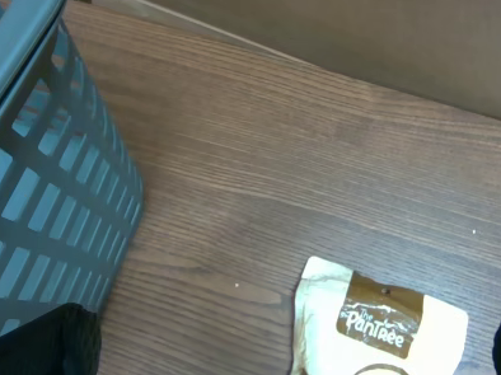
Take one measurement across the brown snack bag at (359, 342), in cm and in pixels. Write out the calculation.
True size: about 14.9 cm
Opposite edges: (294, 333), (461, 356)
Apparent size = sqrt((461 - 294)^2 + (356 - 333)^2) = 169 px
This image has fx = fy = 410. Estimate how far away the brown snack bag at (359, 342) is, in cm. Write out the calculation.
Distance from the camera = focal length * true size / apparent size = 410 * 14.9 / 169 = 36.1 cm
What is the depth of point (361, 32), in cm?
44.2
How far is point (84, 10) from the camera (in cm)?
51.0
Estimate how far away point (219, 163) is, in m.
0.438
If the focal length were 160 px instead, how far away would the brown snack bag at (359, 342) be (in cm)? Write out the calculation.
Distance from the camera = focal length * true size / apparent size = 160 * 14.9 / 169 = 14.1 cm
